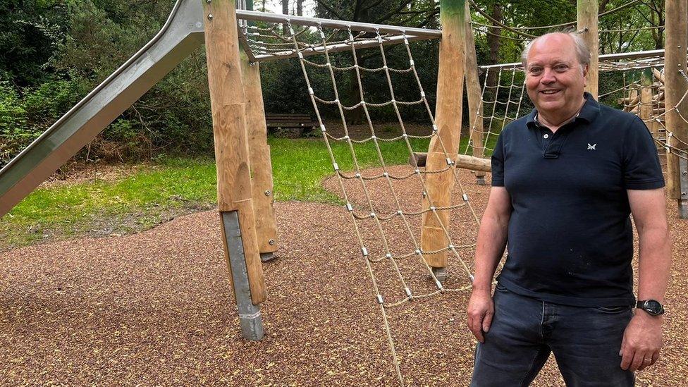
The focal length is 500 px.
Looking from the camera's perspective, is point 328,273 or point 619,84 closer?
point 328,273

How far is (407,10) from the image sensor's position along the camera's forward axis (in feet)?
53.1

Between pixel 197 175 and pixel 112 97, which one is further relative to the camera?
pixel 197 175

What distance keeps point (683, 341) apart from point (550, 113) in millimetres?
2283

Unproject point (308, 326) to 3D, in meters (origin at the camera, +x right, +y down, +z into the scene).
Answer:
(-0.23, 0.86, 3.20)

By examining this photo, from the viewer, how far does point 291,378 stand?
2.59 meters

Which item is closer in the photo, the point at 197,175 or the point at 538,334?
the point at 538,334

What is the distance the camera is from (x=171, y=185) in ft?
27.9

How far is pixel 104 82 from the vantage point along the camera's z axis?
123 inches

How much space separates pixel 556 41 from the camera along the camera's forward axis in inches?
56.2

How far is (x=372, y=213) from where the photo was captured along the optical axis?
9.64 feet

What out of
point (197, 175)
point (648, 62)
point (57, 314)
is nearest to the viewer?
point (57, 314)

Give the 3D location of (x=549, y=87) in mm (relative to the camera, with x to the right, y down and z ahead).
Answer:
(590, -305, 1425)

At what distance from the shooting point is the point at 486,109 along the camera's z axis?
16.9 metres

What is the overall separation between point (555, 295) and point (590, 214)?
0.25 meters

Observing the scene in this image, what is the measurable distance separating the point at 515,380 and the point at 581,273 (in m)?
0.40

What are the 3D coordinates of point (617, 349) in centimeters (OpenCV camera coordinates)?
(75, 43, 136)

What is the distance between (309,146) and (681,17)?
915cm

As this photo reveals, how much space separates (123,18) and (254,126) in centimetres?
895

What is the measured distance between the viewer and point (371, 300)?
361cm

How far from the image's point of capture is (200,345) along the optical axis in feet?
9.82

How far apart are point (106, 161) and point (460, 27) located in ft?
27.4

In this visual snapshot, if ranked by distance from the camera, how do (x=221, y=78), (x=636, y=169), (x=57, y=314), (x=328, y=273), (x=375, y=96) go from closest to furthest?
(x=636, y=169), (x=221, y=78), (x=57, y=314), (x=328, y=273), (x=375, y=96)
